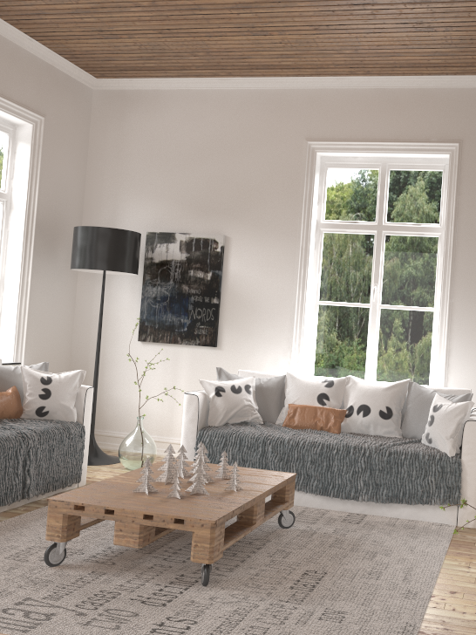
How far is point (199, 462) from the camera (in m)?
3.849
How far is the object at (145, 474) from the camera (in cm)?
359.9
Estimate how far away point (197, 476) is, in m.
3.608
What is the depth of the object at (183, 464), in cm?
402.0
